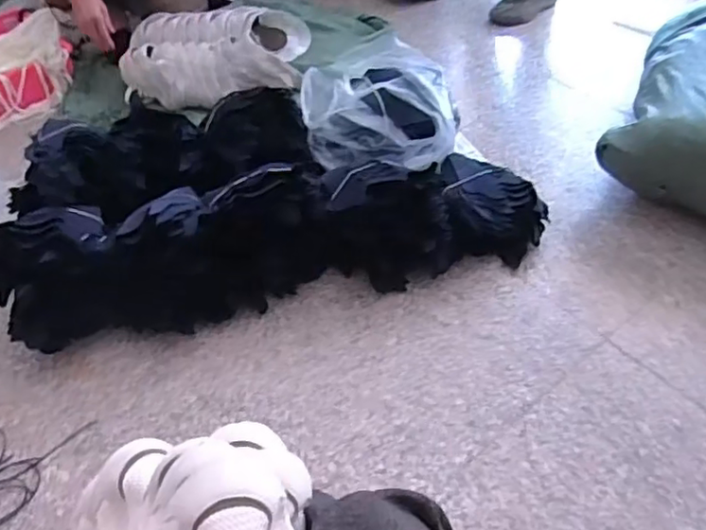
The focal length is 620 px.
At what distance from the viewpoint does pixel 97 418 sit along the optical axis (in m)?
1.045

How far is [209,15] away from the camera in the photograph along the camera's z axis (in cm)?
170.9

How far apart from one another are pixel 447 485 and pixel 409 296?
0.379m

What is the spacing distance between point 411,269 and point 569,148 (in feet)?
1.950

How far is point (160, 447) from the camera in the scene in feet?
1.772

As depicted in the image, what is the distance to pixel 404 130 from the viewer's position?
1346mm

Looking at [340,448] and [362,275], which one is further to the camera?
[362,275]

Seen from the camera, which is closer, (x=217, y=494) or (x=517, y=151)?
(x=217, y=494)

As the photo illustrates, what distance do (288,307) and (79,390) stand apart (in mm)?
394

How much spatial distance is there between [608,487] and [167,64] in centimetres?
136.4

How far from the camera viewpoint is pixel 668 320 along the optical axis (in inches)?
44.84

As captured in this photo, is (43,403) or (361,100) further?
(361,100)

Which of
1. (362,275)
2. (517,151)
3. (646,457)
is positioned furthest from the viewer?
(517,151)

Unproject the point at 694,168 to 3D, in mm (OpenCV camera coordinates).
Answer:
(658, -185, 1193)

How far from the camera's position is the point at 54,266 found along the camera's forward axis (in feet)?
3.509

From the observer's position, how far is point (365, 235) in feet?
3.713

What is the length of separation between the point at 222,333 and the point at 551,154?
885mm

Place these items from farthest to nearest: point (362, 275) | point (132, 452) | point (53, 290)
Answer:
point (362, 275), point (53, 290), point (132, 452)

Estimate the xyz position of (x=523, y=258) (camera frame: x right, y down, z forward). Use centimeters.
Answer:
(34.6, -1.2, 125.4)

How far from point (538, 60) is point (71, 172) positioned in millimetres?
1318

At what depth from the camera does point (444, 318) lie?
1160 millimetres

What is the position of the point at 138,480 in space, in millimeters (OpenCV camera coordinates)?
(-181, 182, 522)

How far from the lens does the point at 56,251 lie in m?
1.048
